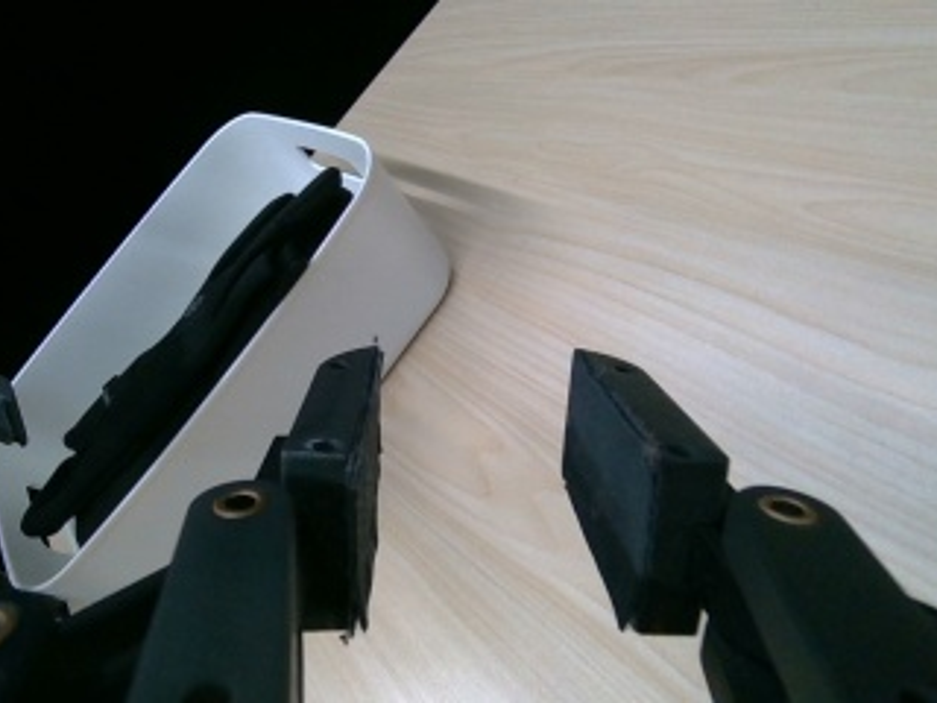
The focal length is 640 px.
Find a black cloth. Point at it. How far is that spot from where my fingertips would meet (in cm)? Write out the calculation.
Where the fingertips would meet: at (462, 388), depth ≈ 11.2 cm
Black cloth: at (218, 320), depth ≈ 28.6 cm
Forward = object depth − fingertip depth = 28.6 − 11.2 = 17.4 cm
Right of the fingertips ≈ -9.6 cm
Down from the fingertips ≈ -2.0 cm
Total distance = √(forward² + right² + down²) = √(17.4² + (-9.6)² + (-2.0)²) = 20.0 cm
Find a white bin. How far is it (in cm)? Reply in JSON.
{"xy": [393, 256], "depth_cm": 32.6}
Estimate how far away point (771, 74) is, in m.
0.322
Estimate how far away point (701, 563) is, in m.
0.071
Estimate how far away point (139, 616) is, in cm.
6.3
